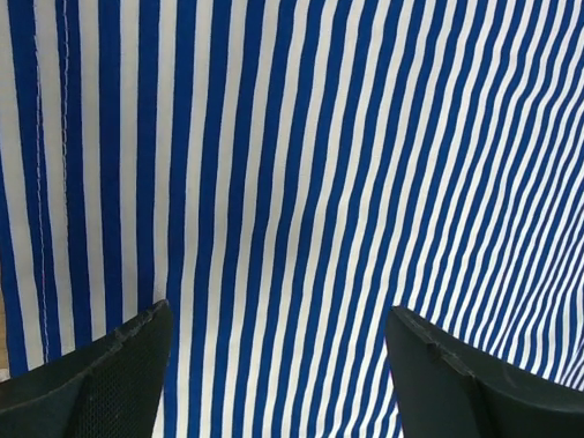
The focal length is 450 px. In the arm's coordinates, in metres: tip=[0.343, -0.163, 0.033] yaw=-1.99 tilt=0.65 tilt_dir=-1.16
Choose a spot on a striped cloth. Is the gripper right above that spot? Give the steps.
Striped cloth: pixel (289, 157)
Where the gripper would land: (253, 284)
Gap right in the picture ≈ 0.014 m
Gap up in the picture ≈ 0.046 m
Picture right, in the arm's axes = (cos(yaw), sin(yaw)) = (cos(-1.99), sin(-1.99)) = (-0.407, -0.913)
Picture up, in the arm's axes = (-sin(yaw), cos(yaw)) = (0.913, -0.407)
Move = gap right × picture right + gap up × picture up = 0.014 × (-0.407, -0.913) + 0.046 × (0.913, -0.407) = (0.036, -0.032) m
Goal = tip + move = (0.343, -0.163) + (0.036, -0.032) = (0.379, -0.195) m
Distance to move = √(0.036² + (-0.032)²) = 0.048 m
Lined up (within 0.02 m)? 0.048 ≥ 0.02, so no
